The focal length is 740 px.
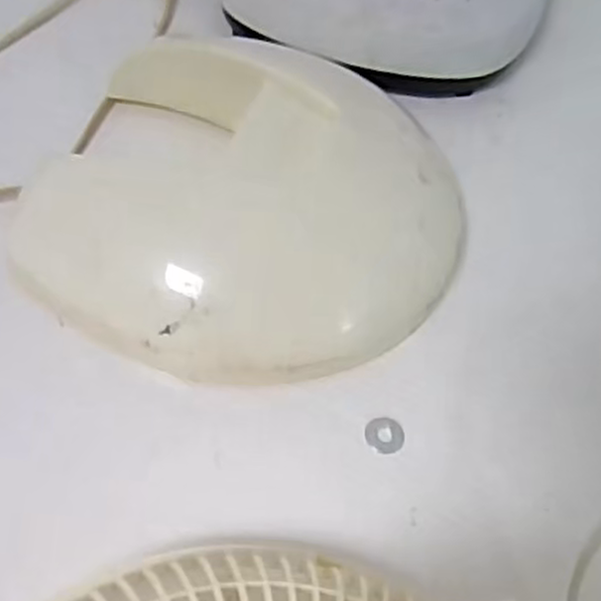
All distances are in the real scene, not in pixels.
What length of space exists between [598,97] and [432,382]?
221 mm

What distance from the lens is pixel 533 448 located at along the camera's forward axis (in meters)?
0.30

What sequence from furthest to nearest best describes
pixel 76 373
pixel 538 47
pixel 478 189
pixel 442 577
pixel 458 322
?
pixel 538 47, pixel 478 189, pixel 458 322, pixel 76 373, pixel 442 577

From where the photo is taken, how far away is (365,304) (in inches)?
12.37

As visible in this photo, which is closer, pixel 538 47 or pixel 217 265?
pixel 217 265

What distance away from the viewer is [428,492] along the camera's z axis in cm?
29.6

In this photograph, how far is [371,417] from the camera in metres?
0.31

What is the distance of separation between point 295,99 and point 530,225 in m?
0.13

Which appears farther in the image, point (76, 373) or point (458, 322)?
point (458, 322)

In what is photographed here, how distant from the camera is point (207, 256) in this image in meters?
0.30

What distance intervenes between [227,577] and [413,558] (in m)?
0.09

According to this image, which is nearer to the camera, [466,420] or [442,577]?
[442,577]

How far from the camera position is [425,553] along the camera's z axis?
280 millimetres

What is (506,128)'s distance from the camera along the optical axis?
0.42 metres

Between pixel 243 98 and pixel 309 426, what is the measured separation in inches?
5.91

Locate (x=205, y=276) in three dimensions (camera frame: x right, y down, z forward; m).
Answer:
(-0.038, -0.010, 0.298)

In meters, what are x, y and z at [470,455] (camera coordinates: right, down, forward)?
(0.069, 0.063, 0.305)

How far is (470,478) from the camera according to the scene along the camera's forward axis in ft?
0.98

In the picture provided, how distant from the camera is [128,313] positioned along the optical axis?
300 mm

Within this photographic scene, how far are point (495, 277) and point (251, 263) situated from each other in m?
0.13

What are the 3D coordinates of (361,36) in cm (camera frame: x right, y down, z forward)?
(3.1, -13.5, 39.9)

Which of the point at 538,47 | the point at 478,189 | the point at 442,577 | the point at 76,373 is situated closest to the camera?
the point at 442,577

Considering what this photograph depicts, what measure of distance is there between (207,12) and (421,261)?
0.24 m
